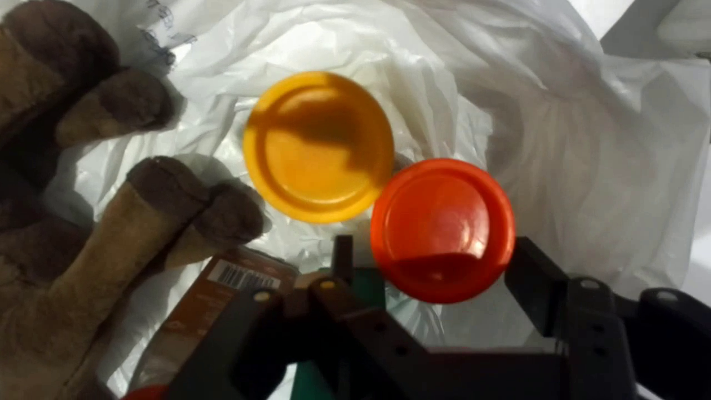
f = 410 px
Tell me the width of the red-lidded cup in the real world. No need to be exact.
51 mm.

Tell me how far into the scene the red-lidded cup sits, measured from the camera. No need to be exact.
147 mm.

